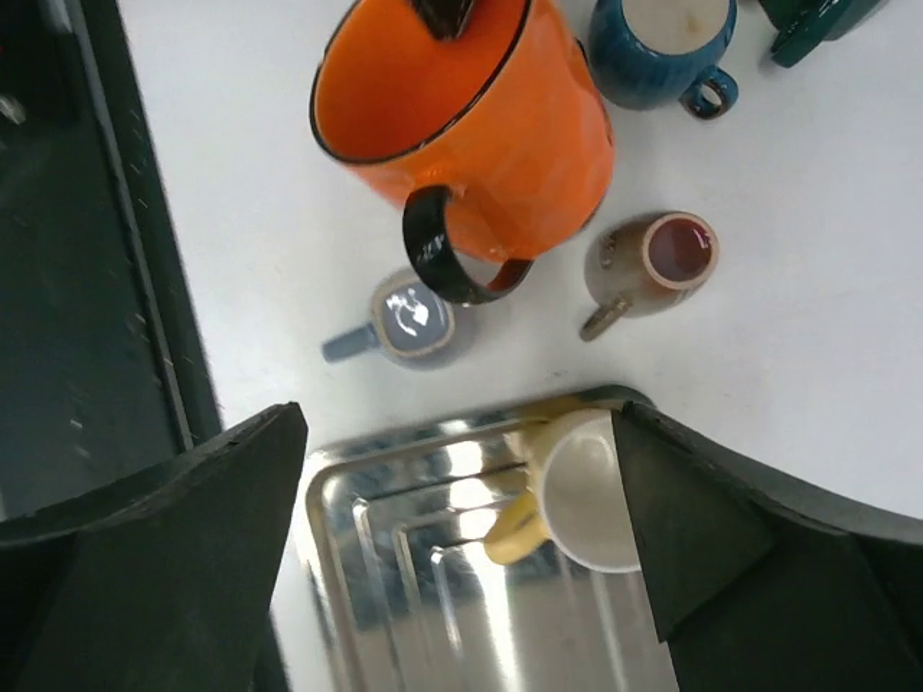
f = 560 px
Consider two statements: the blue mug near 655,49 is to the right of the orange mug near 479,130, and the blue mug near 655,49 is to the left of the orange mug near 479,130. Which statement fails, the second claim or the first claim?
the second claim
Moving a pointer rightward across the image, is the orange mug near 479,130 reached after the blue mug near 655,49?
no
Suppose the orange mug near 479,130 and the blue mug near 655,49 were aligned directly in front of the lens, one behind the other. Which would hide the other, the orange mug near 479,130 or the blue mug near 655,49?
the orange mug
